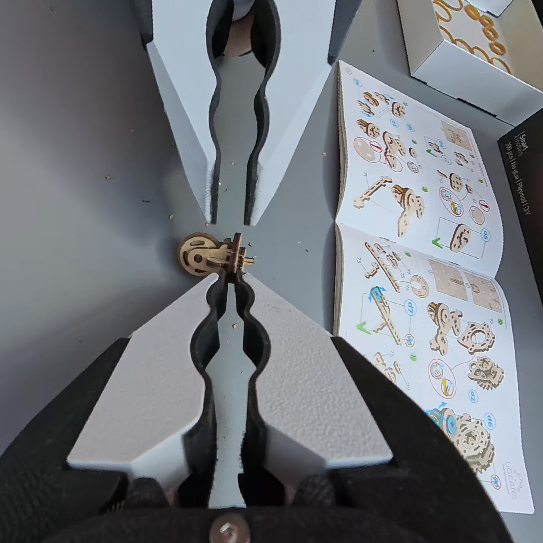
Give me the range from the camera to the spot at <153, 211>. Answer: ~168 millimeters.
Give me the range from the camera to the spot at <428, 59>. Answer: ~318 millimeters.
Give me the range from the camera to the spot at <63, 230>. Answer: ~144 millimeters.
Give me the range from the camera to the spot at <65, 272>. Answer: ~138 millimeters.
